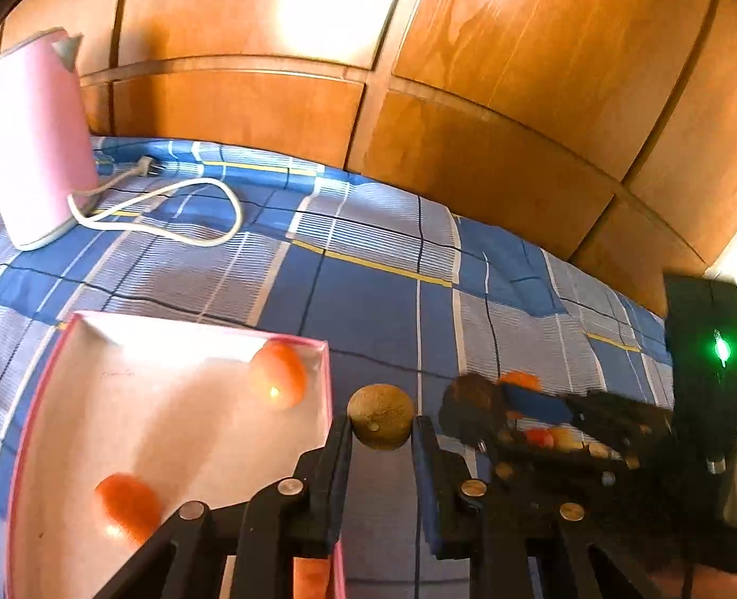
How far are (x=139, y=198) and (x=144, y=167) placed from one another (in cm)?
9.5

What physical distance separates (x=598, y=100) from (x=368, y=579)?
0.547m

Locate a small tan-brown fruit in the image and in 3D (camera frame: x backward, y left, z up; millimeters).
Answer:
(381, 416), at (-114, -5, -43)

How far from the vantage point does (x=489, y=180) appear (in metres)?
0.407

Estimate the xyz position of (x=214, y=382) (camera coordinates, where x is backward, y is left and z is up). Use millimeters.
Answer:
(-190, 100, -51)

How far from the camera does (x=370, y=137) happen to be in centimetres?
38.4

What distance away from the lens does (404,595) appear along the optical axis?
0.126 meters

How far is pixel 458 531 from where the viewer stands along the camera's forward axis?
60mm

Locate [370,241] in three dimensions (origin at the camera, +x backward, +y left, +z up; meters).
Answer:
(-0.333, -0.002, 0.059)

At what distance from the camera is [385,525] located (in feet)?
0.515

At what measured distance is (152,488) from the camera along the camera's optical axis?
13.1cm

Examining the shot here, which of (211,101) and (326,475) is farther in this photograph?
(211,101)

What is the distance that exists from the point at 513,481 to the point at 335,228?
0.944 feet

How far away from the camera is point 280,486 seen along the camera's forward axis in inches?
2.82

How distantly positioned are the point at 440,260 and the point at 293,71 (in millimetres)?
289

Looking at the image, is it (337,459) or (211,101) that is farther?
(211,101)

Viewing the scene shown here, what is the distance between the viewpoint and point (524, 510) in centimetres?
6.2

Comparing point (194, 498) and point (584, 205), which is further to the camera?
point (584, 205)

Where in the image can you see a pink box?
(53, 367)
